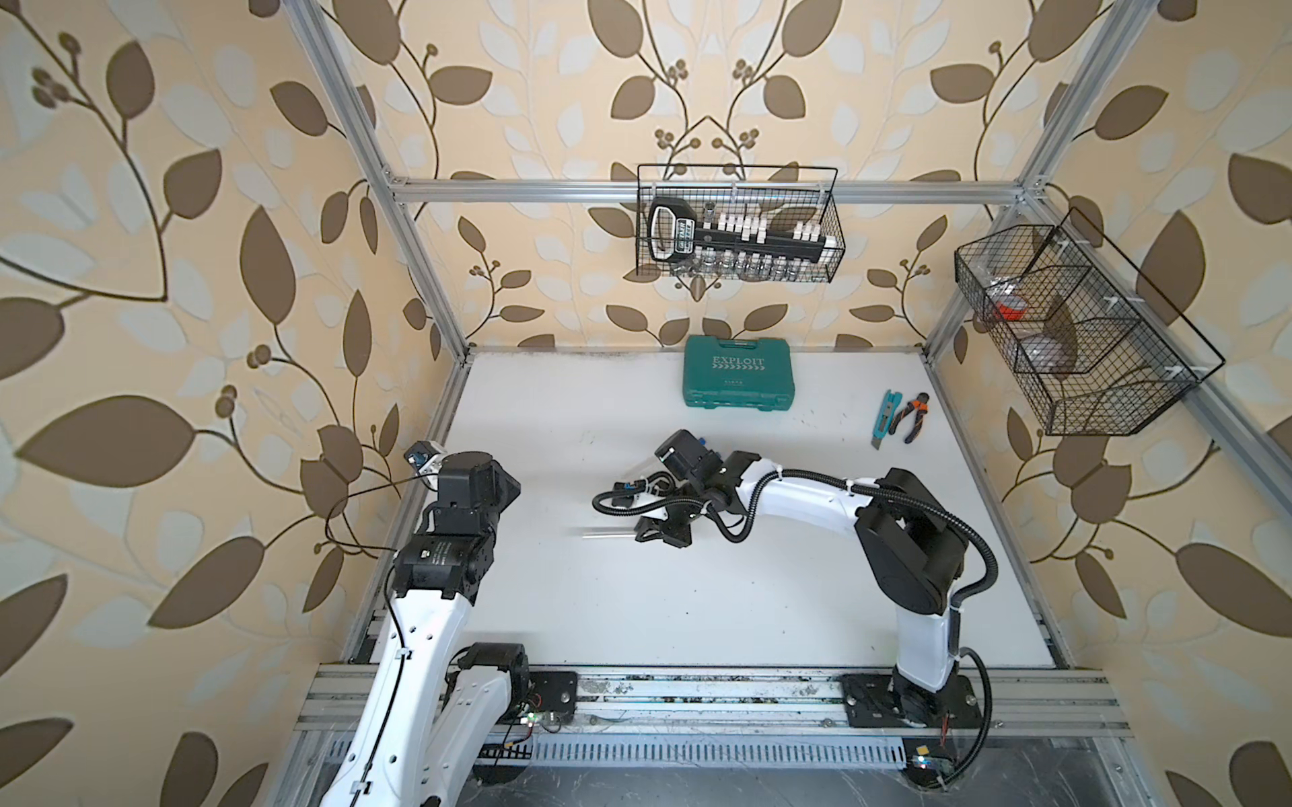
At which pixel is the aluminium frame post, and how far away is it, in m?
(1027, 191), 0.910 m
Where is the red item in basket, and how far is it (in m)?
(1012, 306), 0.821 m
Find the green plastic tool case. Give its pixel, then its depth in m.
(756, 372), 1.125 m
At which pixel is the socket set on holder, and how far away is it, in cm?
(673, 225), 84.7 cm
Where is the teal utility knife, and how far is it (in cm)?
(885, 413), 109.5 cm
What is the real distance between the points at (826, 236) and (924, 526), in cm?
51.0
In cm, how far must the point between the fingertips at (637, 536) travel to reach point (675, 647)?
18.5
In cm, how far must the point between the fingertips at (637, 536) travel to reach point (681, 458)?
21.2
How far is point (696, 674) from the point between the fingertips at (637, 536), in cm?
23.2
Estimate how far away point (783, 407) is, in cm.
108.3
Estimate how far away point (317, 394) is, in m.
0.79
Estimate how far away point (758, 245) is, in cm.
84.3
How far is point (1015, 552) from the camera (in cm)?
95.3
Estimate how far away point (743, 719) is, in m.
0.74
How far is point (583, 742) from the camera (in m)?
0.72
